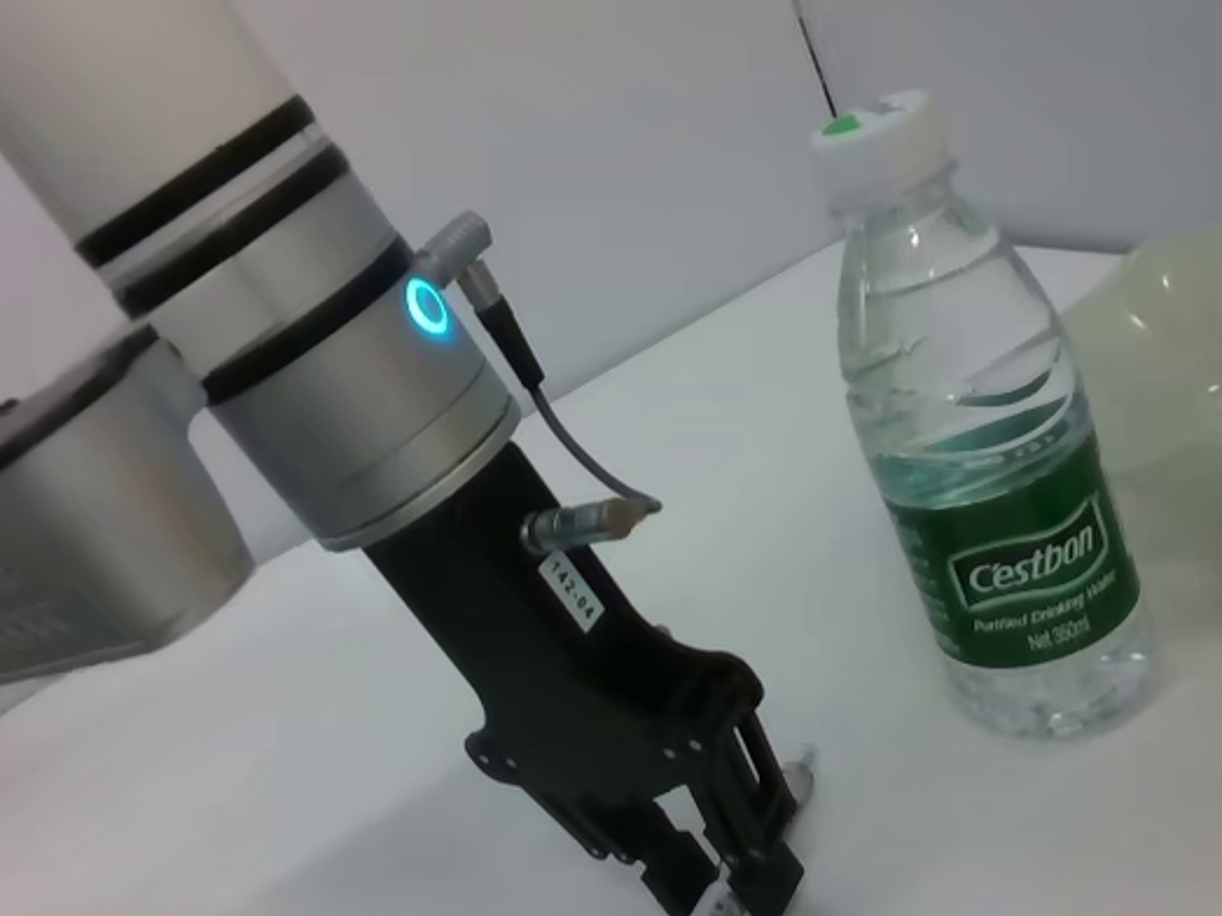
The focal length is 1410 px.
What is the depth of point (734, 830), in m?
0.349
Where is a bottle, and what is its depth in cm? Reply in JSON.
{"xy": [968, 407], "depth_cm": 35.1}
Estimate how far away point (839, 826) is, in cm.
40.4
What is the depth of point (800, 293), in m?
0.858
